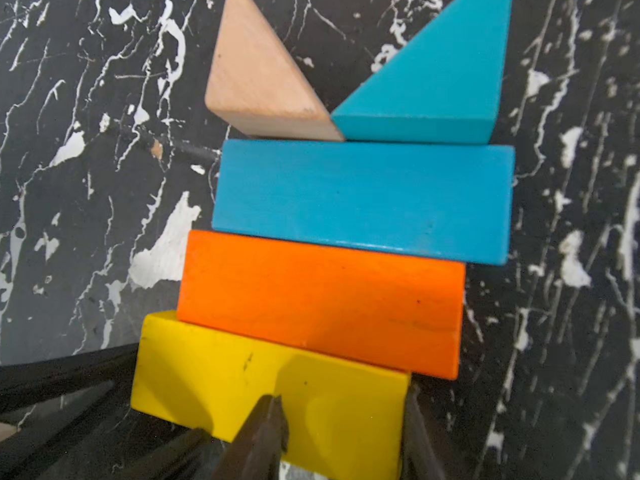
Comparing the orange bar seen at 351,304 with the wood block seen at 260,96, the fingertips are nearer to the orange bar.
